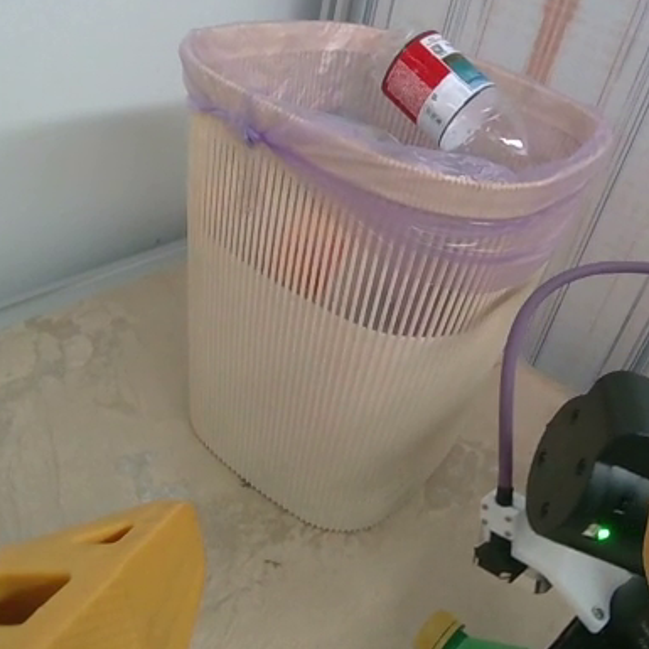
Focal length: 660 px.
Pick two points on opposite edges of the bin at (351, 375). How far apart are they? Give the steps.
Real size ≈ 35.9 cm
Edge pixels: (211, 452), (430, 32)
Apparent size = √((430 − 211)² + (452 − 32)²) = 474 px
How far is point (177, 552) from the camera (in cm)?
8.7
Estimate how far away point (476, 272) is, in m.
0.36
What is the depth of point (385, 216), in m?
0.32
